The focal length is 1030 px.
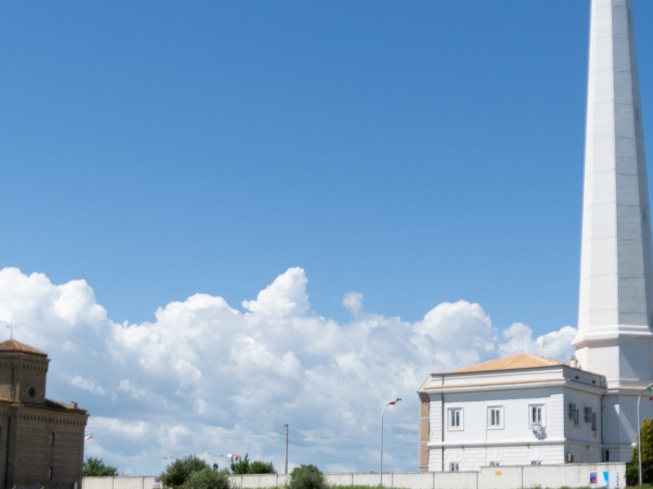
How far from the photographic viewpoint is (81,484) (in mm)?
66635

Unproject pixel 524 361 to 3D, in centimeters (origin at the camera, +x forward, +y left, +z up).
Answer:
(5674, -1092, -646)

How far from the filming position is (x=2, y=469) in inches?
2734

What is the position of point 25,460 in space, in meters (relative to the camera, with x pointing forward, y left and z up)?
(70.93, 19.77, -14.18)

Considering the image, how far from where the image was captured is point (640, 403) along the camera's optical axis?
5717cm

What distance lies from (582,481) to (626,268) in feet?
45.9

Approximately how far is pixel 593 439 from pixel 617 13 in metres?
24.8

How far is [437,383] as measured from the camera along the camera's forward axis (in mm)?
59389

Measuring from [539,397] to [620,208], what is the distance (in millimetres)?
11809

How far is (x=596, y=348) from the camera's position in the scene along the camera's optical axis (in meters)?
58.1

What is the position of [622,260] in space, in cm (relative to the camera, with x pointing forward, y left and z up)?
(5694, -1659, -91)

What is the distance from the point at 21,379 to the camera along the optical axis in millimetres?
73492

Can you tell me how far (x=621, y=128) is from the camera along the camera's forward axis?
58.0 meters

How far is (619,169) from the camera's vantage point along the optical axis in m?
57.6

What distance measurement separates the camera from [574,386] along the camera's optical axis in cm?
5425

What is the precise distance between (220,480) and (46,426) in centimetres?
3230

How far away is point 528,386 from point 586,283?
7.64 meters

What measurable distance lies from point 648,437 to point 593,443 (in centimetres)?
334
